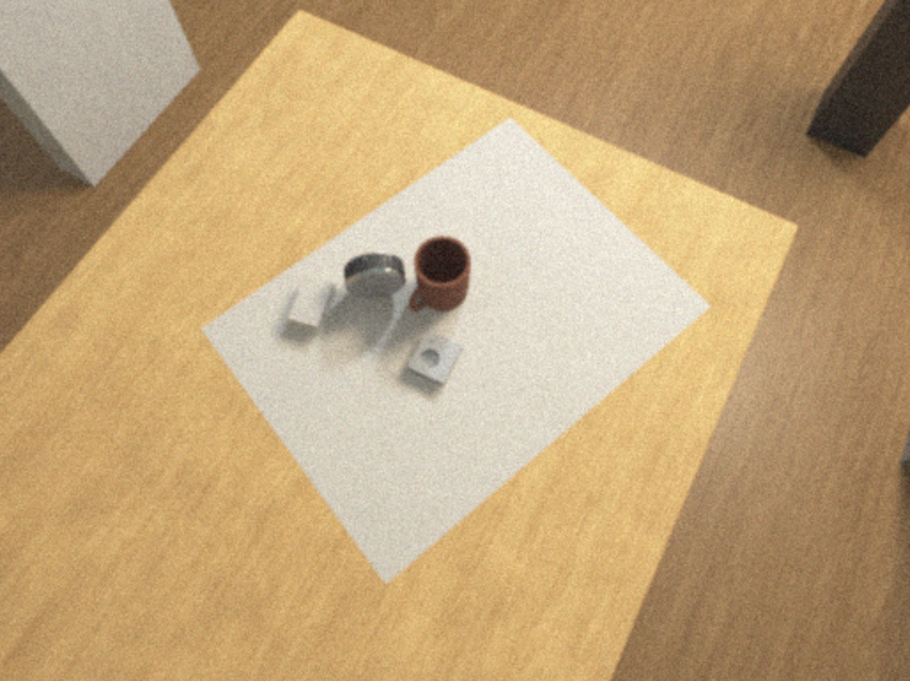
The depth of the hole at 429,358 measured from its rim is 0.01 meters.
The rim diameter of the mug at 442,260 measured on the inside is 0.07 meters.
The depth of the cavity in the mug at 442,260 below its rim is 0.09 meters.
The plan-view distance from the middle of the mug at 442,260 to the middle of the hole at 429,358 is 0.11 meters.
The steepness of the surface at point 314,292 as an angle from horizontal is 0°.
